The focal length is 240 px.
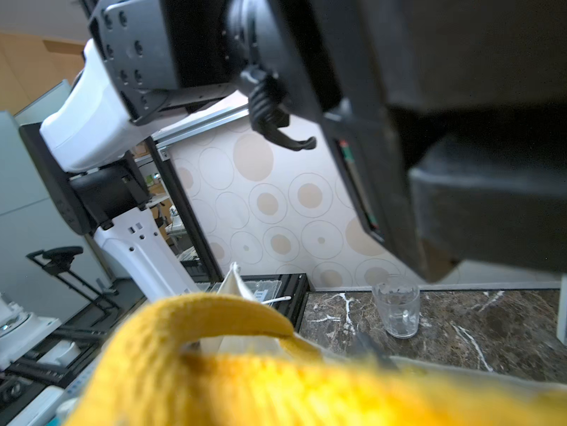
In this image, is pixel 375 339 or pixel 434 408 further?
pixel 375 339

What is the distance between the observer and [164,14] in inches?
3.97

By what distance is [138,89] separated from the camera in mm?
128

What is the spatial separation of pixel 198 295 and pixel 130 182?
0.906 feet

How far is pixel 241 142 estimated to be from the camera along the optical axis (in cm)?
54.8

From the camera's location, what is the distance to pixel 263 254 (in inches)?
26.10

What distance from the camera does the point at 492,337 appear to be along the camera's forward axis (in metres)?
0.376

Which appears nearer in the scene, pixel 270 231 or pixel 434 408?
pixel 434 408

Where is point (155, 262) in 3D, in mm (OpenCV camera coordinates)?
(-166, 60, 304)

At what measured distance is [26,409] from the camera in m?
0.487

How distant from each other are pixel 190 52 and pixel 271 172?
0.443 meters

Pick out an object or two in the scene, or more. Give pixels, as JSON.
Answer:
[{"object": "clear cup", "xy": [397, 305]}]

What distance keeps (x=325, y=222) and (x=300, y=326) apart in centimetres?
22.1

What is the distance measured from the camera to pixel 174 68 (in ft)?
0.357

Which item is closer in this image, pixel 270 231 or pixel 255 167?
pixel 255 167

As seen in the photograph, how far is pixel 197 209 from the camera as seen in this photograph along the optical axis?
673mm

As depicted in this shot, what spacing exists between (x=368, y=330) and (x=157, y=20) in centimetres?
49.4

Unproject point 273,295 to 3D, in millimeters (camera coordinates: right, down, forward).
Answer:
(-26, 195, 603)
